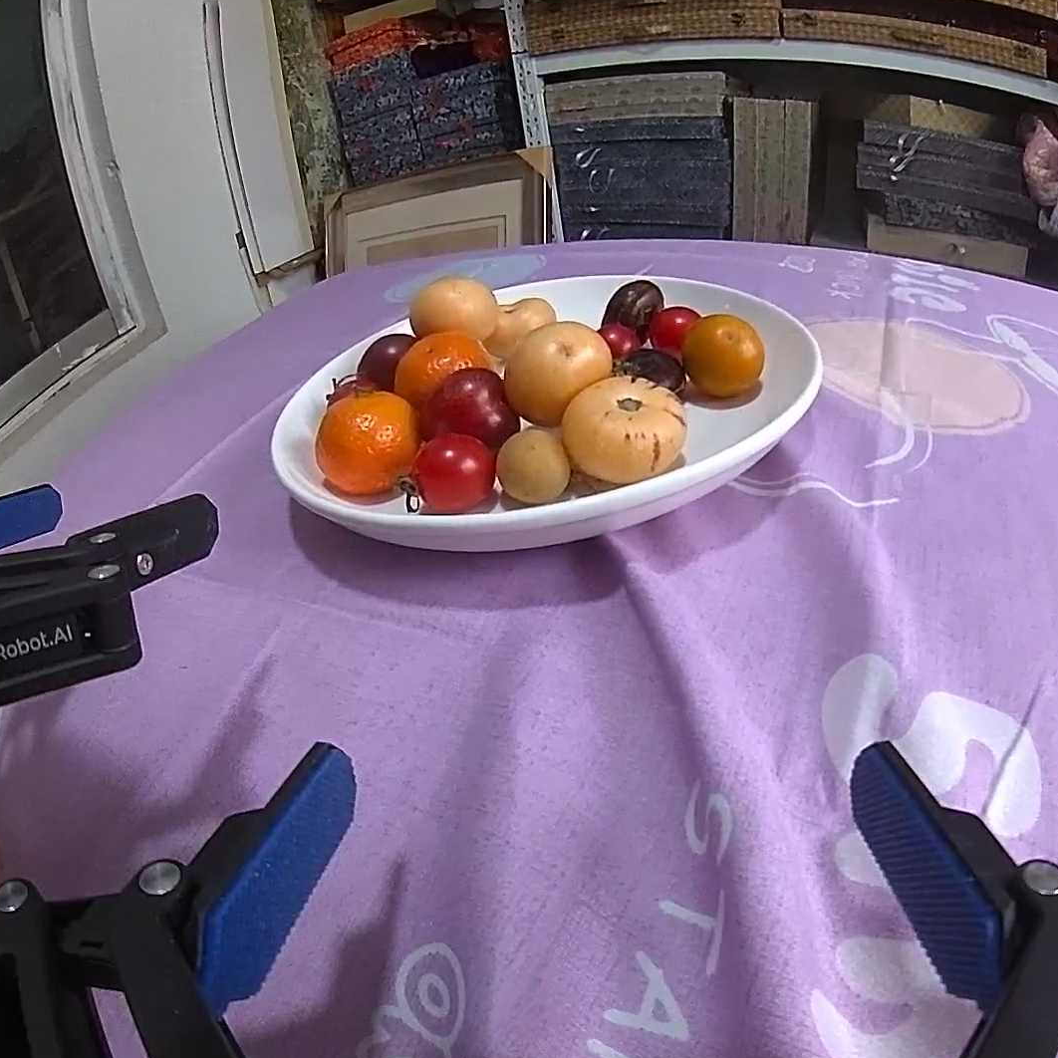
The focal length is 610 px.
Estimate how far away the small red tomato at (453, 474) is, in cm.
23.1
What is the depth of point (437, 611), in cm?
20.9
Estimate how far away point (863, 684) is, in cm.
16.7
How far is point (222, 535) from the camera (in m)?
0.26
